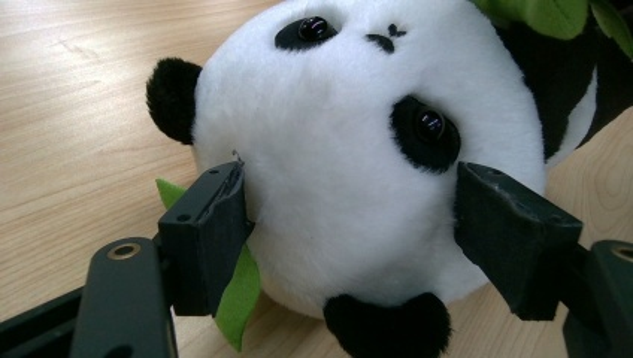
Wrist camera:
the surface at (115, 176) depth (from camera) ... 0.16 metres
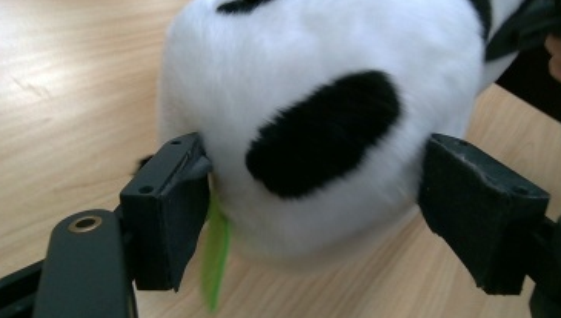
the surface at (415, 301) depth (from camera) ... 0.21 metres
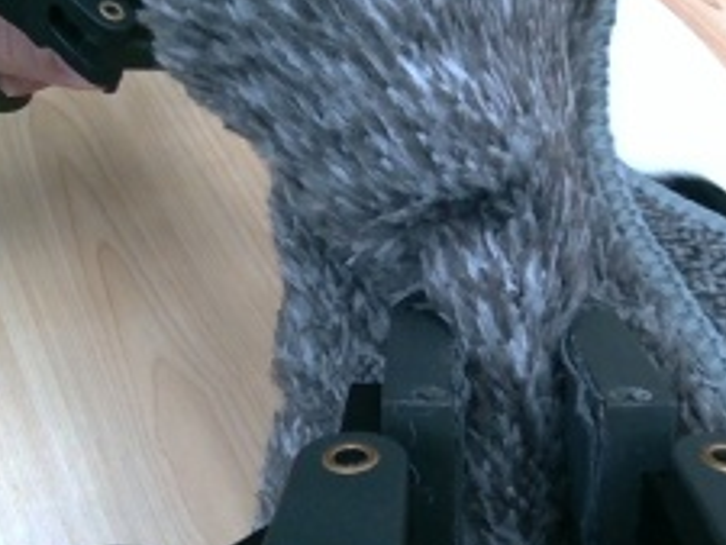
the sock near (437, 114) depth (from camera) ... 0.09 metres
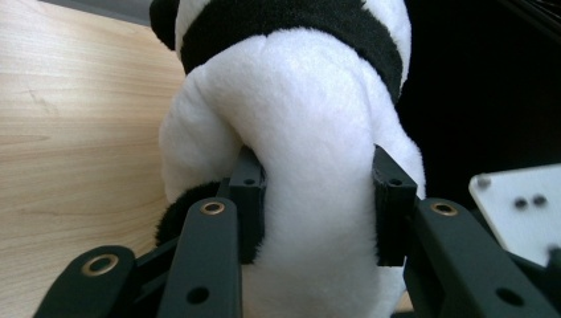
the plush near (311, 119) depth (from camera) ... 0.08 metres
